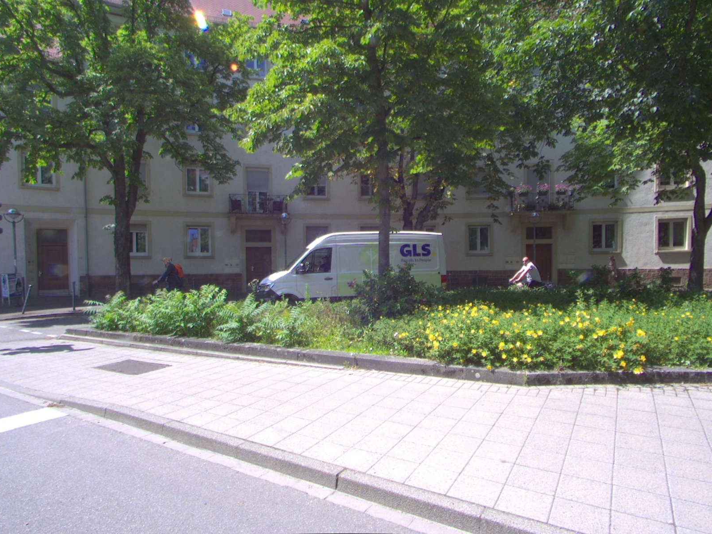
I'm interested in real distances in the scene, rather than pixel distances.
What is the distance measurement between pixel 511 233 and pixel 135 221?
19.5 m

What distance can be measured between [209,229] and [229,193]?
83.3 inches

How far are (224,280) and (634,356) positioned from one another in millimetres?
20349

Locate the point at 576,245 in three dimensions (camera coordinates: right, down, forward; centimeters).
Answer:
(1172, -110, 2357)

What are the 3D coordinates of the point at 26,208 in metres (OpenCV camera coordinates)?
(-14.61, -2.50, 19.06)

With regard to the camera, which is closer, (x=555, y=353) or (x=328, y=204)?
(x=555, y=353)

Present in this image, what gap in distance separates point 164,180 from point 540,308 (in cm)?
1995

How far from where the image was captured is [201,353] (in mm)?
7366

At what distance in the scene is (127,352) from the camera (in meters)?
7.91

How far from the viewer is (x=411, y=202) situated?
66.6 ft

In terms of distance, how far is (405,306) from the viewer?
7290mm

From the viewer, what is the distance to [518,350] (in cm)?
511

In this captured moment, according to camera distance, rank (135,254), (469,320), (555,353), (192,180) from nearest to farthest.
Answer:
1. (555,353)
2. (469,320)
3. (135,254)
4. (192,180)

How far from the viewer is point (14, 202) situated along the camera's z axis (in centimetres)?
1886

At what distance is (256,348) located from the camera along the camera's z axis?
22.6 feet

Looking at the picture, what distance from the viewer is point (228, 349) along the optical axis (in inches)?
284

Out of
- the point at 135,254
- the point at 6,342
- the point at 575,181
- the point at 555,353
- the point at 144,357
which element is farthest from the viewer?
the point at 135,254

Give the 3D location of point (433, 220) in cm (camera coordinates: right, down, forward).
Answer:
(346, -202, 1975)

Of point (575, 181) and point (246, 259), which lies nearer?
point (575, 181)

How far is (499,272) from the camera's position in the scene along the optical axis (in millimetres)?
24223

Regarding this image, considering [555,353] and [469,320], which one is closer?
[555,353]

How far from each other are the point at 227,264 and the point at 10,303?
922 centimetres

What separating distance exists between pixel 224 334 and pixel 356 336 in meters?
2.37
